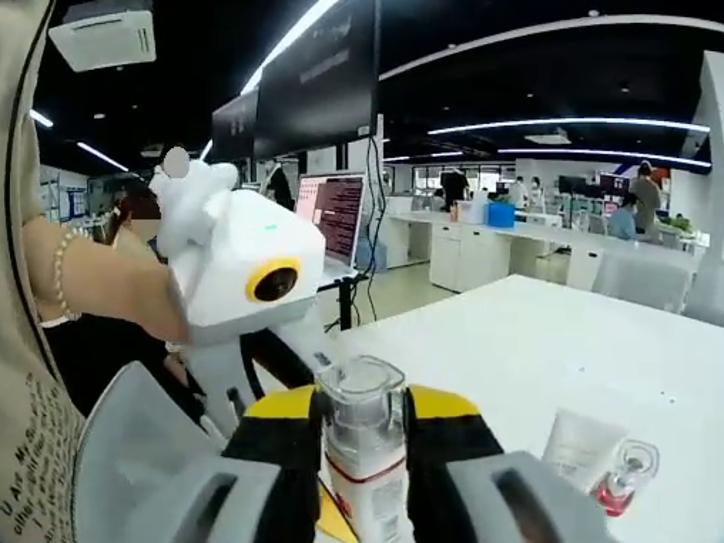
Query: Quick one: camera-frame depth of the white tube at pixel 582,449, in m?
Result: 0.14 m
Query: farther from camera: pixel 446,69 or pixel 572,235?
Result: Pixel 446,69
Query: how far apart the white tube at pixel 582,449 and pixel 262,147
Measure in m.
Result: 0.98 m
